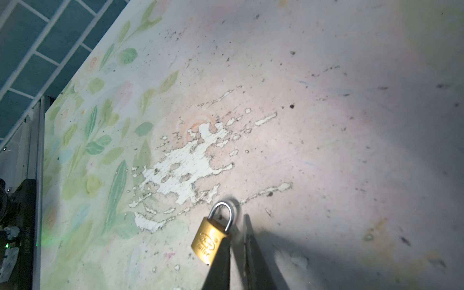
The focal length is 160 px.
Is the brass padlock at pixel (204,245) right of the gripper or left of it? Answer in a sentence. From the hand's current position, the brass padlock at pixel (204,245) is to the left.
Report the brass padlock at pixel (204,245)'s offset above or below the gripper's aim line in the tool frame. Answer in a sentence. The up/down move of the end effector in its own frame that lines it up with the brass padlock at pixel (204,245) is 0.6 centimeters down.
